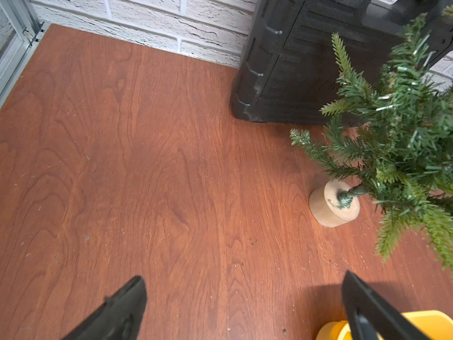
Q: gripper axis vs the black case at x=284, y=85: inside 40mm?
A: nope
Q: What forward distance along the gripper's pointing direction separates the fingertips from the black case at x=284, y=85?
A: approx. 310mm
